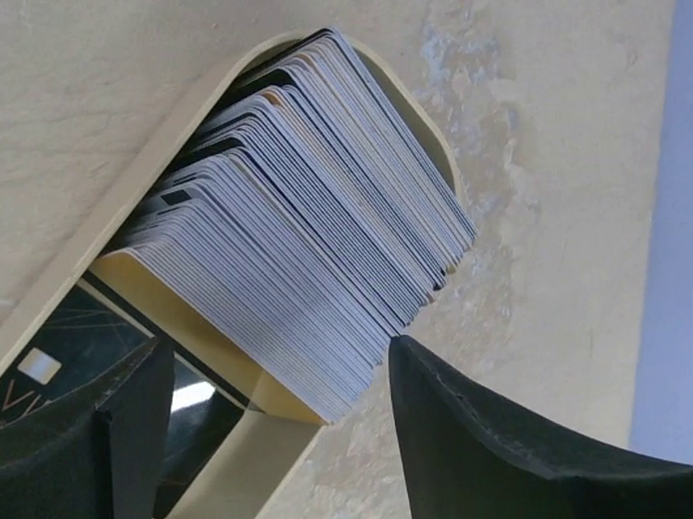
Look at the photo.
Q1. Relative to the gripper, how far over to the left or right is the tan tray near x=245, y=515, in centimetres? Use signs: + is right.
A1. -1.3

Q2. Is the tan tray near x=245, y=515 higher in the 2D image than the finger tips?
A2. no

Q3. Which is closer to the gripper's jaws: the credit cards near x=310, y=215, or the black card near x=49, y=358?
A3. credit cards

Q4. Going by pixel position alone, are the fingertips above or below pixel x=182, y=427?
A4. above

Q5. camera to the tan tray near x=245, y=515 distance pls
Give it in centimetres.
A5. 19.8

